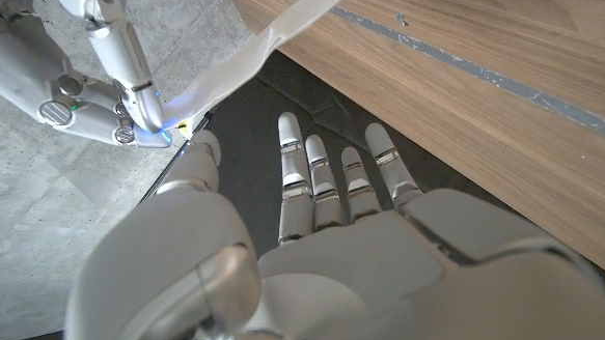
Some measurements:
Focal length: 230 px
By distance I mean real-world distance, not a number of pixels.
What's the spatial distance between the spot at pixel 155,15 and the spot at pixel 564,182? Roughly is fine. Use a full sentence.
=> The Euclidean distance from the spot at pixel 155,15 to the spot at pixel 564,182 measures 941 mm.
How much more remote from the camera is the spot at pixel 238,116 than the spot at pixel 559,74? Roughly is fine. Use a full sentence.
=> Measured from the camera, the spot at pixel 238,116 sits behind the spot at pixel 559,74 by 560 mm.
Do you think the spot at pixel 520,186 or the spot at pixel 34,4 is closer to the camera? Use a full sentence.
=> Of the spot at pixel 520,186 and the spot at pixel 34,4, nearest the camera position is the spot at pixel 520,186.
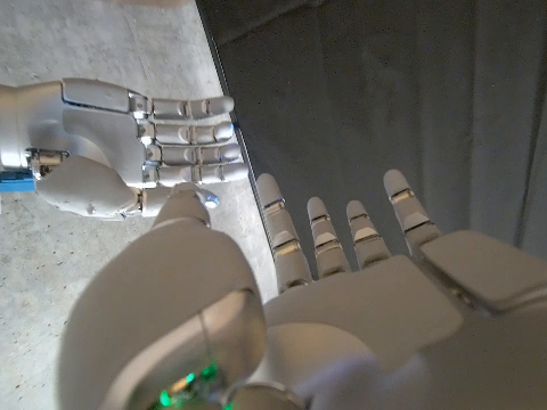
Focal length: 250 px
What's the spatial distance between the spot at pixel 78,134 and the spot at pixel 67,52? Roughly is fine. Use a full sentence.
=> The Euclidean distance from the spot at pixel 78,134 to the spot at pixel 67,52 measures 560 mm.
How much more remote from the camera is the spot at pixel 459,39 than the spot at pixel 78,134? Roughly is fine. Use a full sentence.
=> Measured from the camera, the spot at pixel 459,39 sits behind the spot at pixel 78,134 by 159 mm.
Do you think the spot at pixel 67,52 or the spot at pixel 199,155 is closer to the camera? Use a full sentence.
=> Of the spot at pixel 67,52 and the spot at pixel 199,155, nearest the camera position is the spot at pixel 199,155.
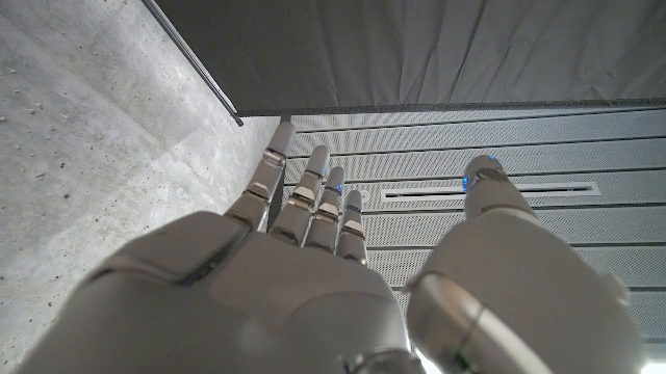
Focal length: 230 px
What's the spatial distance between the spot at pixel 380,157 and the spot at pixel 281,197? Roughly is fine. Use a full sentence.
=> The Euclidean distance from the spot at pixel 380,157 to the spot at pixel 281,197 measures 664 mm.
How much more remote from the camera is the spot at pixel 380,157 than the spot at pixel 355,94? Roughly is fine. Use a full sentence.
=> Measured from the camera, the spot at pixel 380,157 sits behind the spot at pixel 355,94 by 729 mm.
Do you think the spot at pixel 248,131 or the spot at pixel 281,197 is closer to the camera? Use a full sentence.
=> Of the spot at pixel 248,131 and the spot at pixel 281,197, nearest the camera position is the spot at pixel 248,131.
